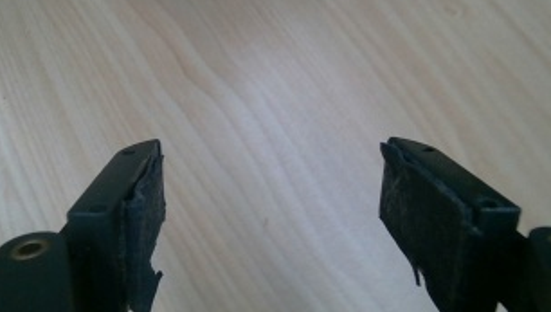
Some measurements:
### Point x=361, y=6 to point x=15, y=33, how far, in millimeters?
221 mm

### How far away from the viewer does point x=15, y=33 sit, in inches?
8.3 in

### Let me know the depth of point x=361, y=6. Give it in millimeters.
271 mm

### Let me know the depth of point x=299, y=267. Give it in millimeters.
207 mm

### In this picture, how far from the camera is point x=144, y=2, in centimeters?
23.6 cm

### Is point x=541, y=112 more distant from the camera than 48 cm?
No

